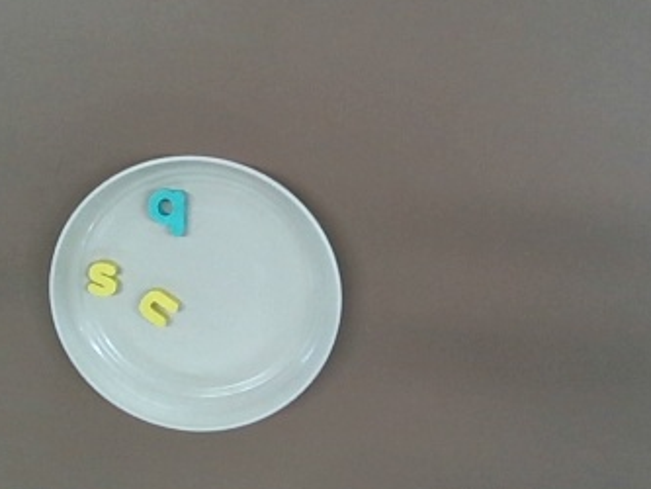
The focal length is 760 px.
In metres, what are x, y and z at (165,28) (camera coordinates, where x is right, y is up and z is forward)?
(-0.104, 0.141, 0.491)

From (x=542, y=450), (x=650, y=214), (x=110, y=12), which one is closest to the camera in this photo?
(x=110, y=12)

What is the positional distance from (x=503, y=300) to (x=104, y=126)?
11.94 inches

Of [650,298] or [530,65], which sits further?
[650,298]

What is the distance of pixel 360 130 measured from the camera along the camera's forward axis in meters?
0.510

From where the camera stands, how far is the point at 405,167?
518 mm

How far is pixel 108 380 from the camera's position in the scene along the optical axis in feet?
1.774

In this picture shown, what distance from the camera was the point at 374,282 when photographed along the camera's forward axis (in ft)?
1.771

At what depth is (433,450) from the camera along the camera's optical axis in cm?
57.7

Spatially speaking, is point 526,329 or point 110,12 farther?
point 526,329

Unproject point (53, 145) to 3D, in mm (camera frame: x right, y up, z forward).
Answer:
(-184, 67, 511)

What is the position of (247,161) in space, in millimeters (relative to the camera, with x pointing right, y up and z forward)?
(-53, 56, 515)

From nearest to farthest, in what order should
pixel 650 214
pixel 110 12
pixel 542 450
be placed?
1. pixel 110 12
2. pixel 650 214
3. pixel 542 450

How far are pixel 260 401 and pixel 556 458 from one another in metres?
0.231

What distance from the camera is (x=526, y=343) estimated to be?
554 millimetres

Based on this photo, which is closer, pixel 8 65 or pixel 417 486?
pixel 8 65

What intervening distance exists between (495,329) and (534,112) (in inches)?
6.20

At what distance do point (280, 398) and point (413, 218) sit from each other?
16.0cm

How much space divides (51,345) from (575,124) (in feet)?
1.320

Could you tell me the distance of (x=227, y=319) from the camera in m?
0.542

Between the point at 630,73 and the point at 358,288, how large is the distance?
235mm

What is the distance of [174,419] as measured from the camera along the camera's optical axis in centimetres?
55.0

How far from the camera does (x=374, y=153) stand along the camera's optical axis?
1.690 feet
